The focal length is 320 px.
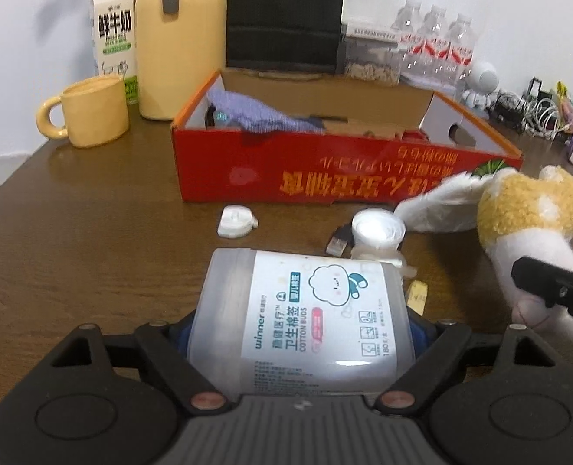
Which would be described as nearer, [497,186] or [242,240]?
[497,186]

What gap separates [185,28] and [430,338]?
1.418 ft

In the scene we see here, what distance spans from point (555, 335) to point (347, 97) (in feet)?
1.307

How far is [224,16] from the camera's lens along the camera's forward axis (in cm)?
38.6

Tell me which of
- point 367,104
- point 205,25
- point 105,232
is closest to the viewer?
point 105,232

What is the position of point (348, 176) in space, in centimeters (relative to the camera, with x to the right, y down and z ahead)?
(5.1, -4.6, 26.0)

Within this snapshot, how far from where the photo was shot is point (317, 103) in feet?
1.428

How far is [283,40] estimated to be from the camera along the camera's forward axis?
1.597ft

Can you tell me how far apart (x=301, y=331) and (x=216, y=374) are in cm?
3.3

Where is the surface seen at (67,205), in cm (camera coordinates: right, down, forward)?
(-21.5, -2.5, 26.3)

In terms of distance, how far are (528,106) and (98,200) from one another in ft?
2.850

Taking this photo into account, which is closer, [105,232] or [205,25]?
[105,232]

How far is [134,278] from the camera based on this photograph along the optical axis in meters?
0.205

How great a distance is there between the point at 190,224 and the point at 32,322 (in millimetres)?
147

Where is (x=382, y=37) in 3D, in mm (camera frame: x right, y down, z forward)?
(154, -320, 445)

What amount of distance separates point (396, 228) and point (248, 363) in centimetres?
17.1

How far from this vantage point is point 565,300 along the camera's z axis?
0.368ft

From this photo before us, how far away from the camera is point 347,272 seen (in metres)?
0.126

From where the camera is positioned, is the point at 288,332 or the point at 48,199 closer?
the point at 288,332

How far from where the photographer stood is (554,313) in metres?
0.126

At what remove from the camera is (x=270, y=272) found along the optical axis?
12.5 cm

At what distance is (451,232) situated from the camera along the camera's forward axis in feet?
0.860

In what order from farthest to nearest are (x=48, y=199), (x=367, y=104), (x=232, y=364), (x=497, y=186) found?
(x=367, y=104) > (x=48, y=199) > (x=497, y=186) > (x=232, y=364)
